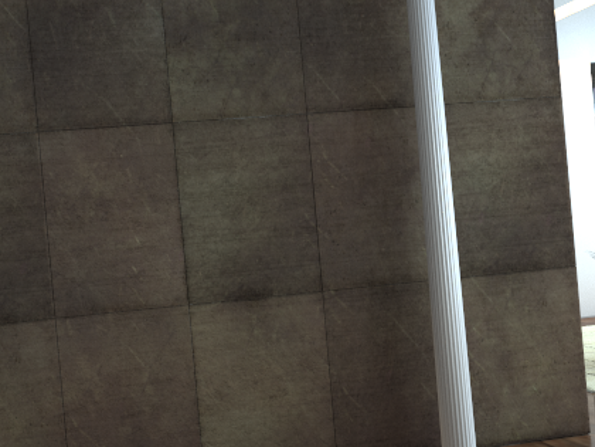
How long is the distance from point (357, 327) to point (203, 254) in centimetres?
97

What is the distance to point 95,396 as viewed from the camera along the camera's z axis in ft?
22.5

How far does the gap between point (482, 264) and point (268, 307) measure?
4.19 feet

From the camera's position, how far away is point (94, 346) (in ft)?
22.5

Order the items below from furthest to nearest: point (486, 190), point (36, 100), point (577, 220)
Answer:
1. point (577, 220)
2. point (486, 190)
3. point (36, 100)

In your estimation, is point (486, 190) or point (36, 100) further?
point (486, 190)

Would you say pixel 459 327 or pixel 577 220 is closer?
pixel 459 327

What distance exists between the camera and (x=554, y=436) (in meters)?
7.32

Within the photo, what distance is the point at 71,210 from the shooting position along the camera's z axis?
6.84m

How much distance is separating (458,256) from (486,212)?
0.31 meters

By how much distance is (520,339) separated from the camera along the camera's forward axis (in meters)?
7.29

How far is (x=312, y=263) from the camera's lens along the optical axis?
23.2ft

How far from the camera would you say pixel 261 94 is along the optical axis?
23.1ft

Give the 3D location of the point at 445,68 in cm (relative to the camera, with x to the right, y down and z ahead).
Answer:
(86, -89, 723)

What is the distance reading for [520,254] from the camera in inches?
287

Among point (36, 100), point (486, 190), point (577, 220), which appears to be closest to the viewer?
point (36, 100)

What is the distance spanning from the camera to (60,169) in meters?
6.84

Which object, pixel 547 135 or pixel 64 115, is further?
pixel 547 135

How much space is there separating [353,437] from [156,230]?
1610 millimetres

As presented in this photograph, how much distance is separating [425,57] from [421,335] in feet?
5.18

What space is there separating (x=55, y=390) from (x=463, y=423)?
223 centimetres

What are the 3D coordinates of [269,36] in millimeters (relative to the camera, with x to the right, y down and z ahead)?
(-152, -1045, 7050)

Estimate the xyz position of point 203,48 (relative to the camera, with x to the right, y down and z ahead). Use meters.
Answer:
(-0.52, -0.96, 6.99)
